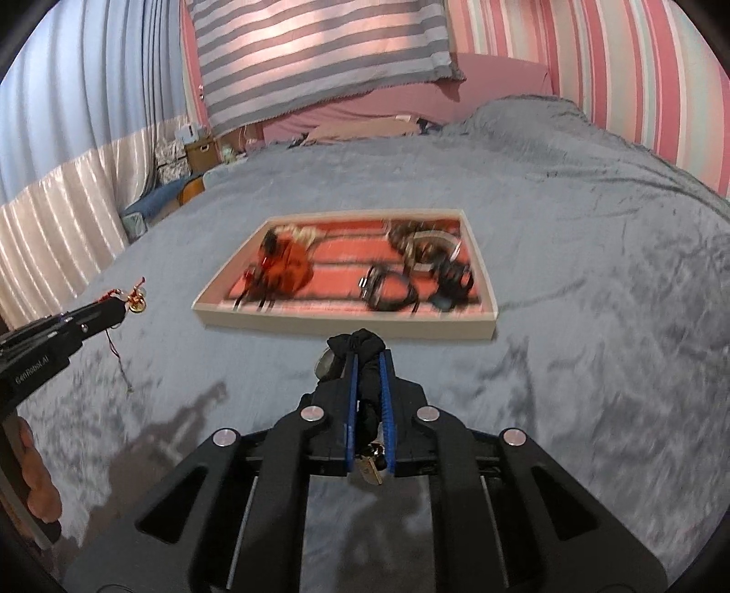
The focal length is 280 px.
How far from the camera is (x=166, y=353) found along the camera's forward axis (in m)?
0.277

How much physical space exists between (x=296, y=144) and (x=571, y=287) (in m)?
1.605

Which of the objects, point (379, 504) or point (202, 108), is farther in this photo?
point (202, 108)

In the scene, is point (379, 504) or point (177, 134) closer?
point (379, 504)

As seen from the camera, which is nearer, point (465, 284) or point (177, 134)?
point (465, 284)

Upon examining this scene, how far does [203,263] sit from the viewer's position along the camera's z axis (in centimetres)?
45.2

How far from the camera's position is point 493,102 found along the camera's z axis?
47.71 inches

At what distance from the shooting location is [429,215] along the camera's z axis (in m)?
0.426

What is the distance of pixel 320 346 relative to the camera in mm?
269

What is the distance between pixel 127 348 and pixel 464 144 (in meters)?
1.259

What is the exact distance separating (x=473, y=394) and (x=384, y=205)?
16.55 inches

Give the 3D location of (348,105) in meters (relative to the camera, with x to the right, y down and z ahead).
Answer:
(-0.100, -1.168, 1.503)

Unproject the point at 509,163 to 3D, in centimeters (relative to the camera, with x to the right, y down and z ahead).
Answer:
(45.3, -39.7, 73.4)

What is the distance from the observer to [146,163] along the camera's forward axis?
142.8 centimetres

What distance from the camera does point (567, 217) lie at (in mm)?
409

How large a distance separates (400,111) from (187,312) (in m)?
1.684

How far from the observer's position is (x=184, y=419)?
0.205 metres

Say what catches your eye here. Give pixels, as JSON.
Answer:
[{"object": "tray", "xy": [347, 326]}, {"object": "black braided bracelet", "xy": [361, 347]}]
